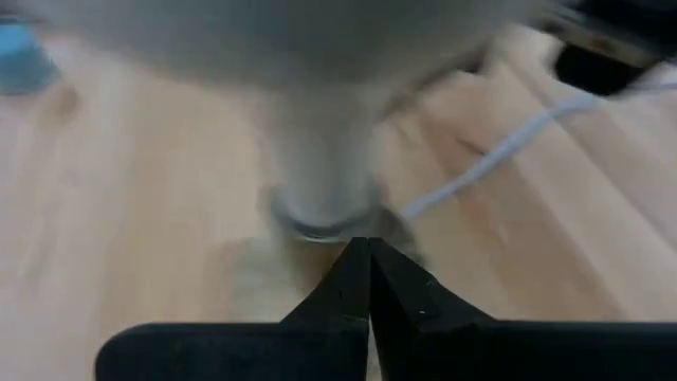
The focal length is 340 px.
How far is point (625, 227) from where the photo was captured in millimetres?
201

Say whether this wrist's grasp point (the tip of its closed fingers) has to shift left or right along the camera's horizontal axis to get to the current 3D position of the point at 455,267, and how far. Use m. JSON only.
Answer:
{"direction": "right", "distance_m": 0.053}

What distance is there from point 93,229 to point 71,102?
0.490ft

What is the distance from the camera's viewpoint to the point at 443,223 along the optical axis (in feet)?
0.676

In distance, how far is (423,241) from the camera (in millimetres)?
199

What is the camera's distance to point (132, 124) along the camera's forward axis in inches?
10.64

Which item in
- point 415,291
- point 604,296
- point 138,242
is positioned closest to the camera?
point 415,291

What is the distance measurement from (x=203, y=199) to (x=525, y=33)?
338mm

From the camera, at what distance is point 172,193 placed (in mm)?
226

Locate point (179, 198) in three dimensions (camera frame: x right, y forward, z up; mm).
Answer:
(-106, 223, -3)

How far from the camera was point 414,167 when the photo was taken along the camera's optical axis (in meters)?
0.234

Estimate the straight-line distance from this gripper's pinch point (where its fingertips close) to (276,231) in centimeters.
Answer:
10.8

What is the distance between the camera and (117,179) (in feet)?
0.772

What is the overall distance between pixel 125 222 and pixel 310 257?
0.395ft

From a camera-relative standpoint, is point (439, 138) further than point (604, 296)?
Yes

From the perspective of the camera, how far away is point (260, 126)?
26.4 cm

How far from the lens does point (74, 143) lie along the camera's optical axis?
0.847 feet

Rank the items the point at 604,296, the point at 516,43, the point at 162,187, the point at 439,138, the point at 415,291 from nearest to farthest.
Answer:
the point at 415,291, the point at 604,296, the point at 162,187, the point at 439,138, the point at 516,43

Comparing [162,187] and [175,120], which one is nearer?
[162,187]

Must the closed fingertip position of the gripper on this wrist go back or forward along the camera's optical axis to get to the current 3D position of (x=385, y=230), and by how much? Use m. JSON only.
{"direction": "forward", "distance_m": 0.095}

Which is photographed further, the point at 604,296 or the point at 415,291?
the point at 604,296

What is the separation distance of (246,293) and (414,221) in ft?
0.342

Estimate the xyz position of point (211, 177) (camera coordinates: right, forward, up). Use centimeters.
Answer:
(-8.9, 23.4, 1.2)

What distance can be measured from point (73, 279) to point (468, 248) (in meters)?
0.224

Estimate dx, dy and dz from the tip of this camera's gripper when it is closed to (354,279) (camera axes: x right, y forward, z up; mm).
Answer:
(-7, -35, 1)

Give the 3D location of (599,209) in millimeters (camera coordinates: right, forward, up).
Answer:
(159, 209, -9)

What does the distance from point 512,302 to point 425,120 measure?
14.5 cm
